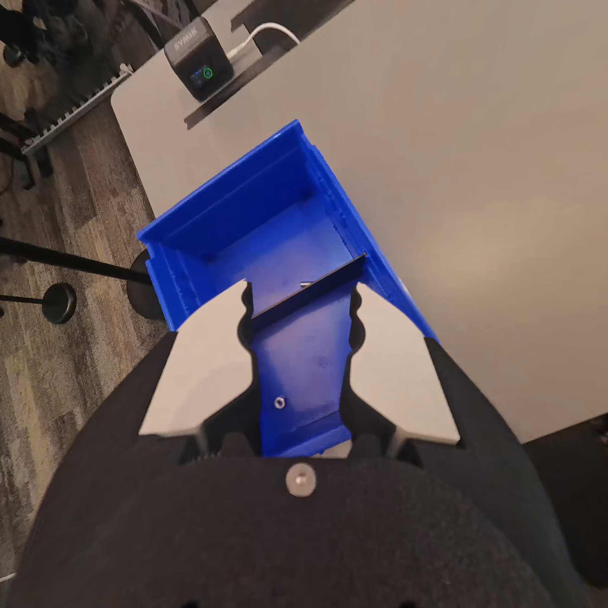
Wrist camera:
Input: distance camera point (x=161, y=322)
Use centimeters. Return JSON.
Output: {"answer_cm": 130.7}
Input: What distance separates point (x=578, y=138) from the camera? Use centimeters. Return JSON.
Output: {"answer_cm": 27.0}
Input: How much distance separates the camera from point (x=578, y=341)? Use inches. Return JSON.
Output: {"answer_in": 9.9}
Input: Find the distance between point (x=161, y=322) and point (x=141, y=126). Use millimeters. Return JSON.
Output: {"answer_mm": 1056}
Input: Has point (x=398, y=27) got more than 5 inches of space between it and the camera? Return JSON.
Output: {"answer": true}
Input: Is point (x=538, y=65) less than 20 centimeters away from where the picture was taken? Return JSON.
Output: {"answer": false}
